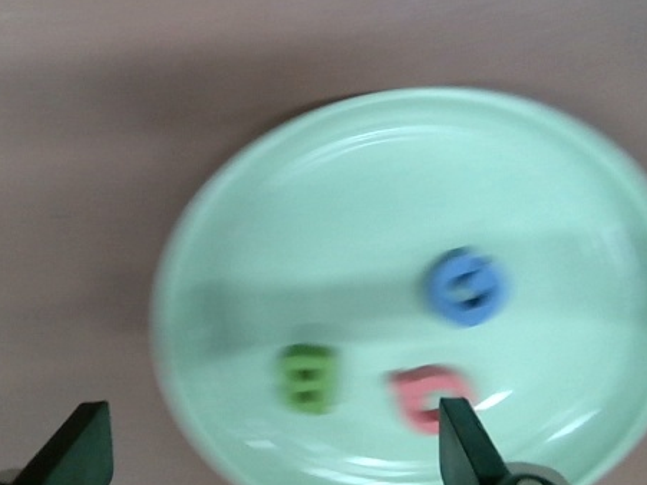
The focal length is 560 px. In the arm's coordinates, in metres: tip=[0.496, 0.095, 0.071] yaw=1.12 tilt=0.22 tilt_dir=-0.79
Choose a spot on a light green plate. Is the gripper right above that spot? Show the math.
Light green plate: pixel (310, 243)
Going straight down, the gripper lands at: (296, 295)
Error right in the picture ≈ 0.005 m
Error up in the picture ≈ 0.024 m
Picture right, in the arm's axes = (cos(yaw), sin(yaw)) = (cos(1.12), sin(1.12)) = (0.436, 0.900)
Picture up, in the arm's axes = (-sin(yaw), cos(yaw)) = (-0.900, 0.436)
Move = error right × picture right + error up × picture up = 0.005 × (0.436, 0.900) + 0.024 × (-0.900, 0.436) = (-0.019, 0.015) m
Target = tip + move = (0.496, 0.095) + (-0.019, 0.015) = (0.477, 0.110) m
Length of the move = √((-0.019)² + 0.015²) = 0.024 m
Lined up (within 0.02 m)? 0.024 ≥ 0.02, so no
